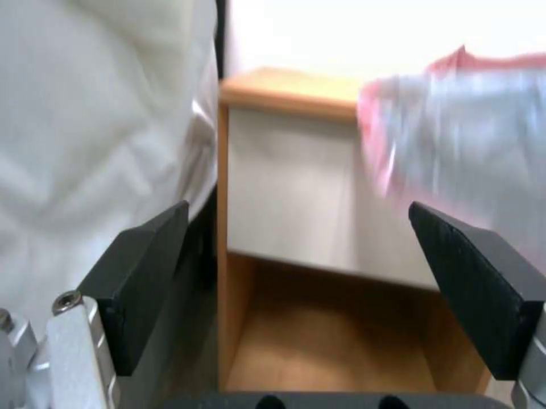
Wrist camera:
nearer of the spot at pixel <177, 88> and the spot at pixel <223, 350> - the spot at pixel <177, 88>
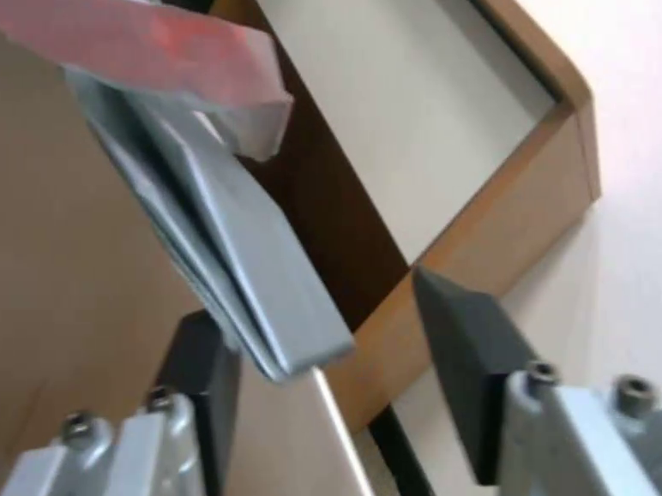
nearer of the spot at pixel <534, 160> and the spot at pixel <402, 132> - the spot at pixel <534, 160>
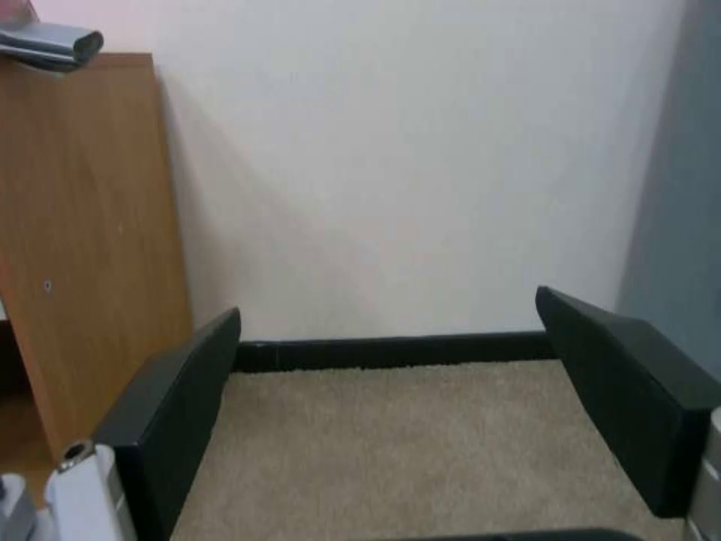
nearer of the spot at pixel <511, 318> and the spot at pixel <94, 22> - the spot at pixel <94, 22>
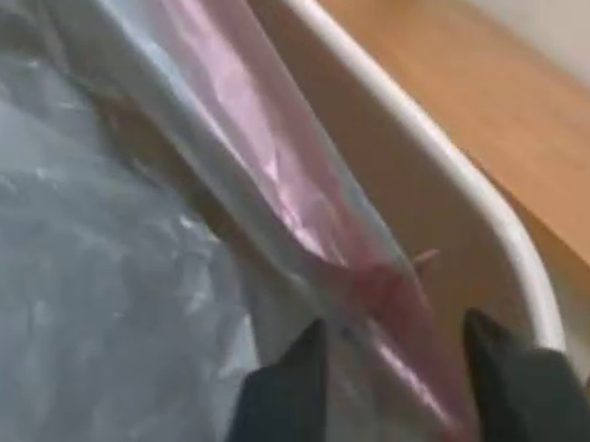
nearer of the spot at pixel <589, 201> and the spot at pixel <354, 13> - the spot at pixel <589, 201>
